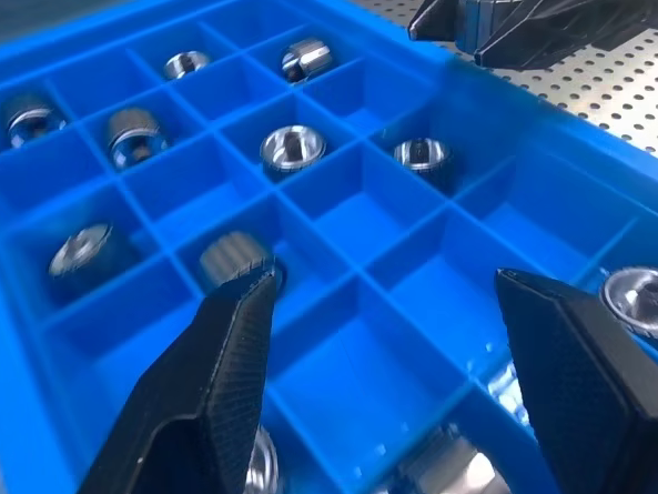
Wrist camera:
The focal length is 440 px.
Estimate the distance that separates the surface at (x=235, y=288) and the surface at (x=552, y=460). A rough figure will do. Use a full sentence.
Measured point to point, the surface at (x=235, y=288) and the surface at (x=552, y=460) are 3 inches apart.
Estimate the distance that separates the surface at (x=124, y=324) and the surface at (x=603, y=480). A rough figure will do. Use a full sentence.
Measured point to point, the surface at (x=124, y=324) and the surface at (x=603, y=480) are 7 inches apart.
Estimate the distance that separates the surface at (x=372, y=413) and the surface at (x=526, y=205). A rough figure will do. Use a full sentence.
Measured point to point, the surface at (x=372, y=413) and the surface at (x=526, y=205) are 5 inches apart.
